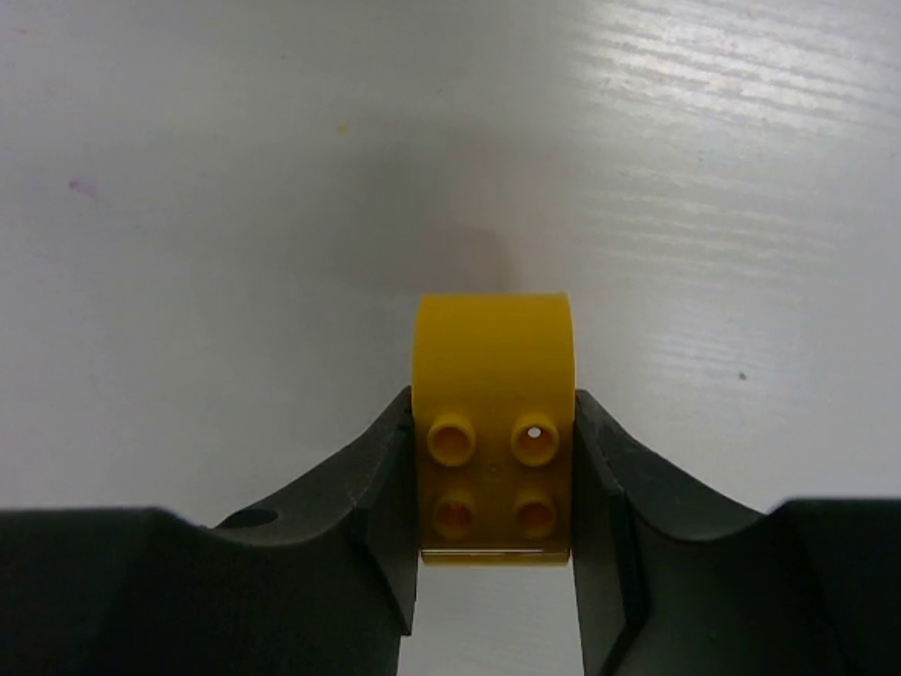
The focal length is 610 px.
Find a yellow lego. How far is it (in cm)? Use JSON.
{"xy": [493, 356], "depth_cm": 12.2}
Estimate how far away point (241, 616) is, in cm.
4.8
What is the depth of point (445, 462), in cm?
11.9
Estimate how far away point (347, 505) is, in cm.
7.9
